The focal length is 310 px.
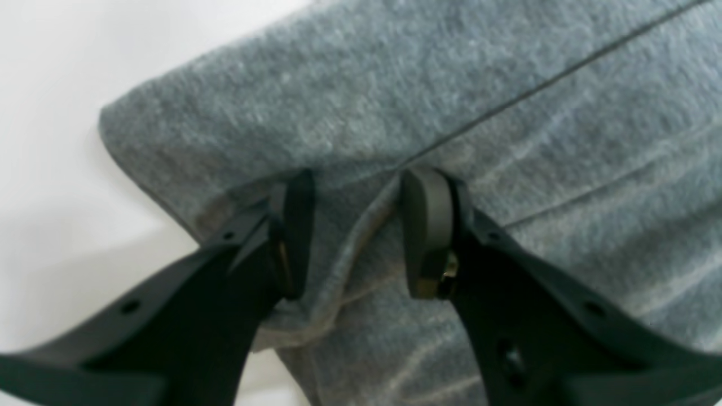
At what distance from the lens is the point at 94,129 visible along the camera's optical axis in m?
0.12

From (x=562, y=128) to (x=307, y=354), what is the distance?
0.13m

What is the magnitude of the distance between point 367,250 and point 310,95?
58 millimetres

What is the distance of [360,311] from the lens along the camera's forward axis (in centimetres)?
12.3

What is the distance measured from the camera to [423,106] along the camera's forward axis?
101 mm

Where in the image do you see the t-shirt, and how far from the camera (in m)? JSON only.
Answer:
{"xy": [395, 102], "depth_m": 0.101}

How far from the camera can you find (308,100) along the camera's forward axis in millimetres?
99

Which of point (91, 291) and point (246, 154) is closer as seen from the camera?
point (246, 154)

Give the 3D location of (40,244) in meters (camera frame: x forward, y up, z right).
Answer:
(0.140, -0.018, -0.153)

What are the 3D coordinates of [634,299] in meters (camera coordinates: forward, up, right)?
(0.116, -0.036, 0.103)

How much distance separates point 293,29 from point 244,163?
0.150 feet

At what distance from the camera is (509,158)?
0.10 metres

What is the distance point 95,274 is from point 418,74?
0.551ft

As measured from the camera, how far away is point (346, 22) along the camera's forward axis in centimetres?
9.4

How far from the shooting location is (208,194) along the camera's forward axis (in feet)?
0.36

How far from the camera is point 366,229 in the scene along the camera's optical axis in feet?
0.36
